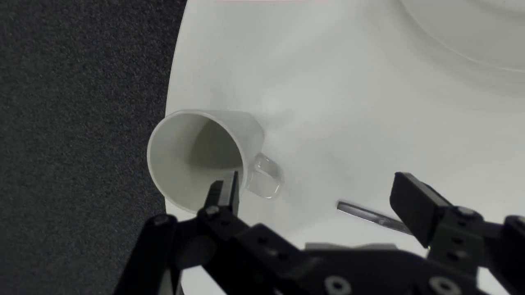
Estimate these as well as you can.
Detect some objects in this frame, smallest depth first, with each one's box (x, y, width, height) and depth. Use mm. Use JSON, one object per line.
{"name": "white plate", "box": [402, 0, 123, 74], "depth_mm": 225}
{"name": "white mug", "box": [147, 109, 136, 104], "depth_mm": 280}
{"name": "white plate", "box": [166, 0, 359, 255], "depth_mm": 284}

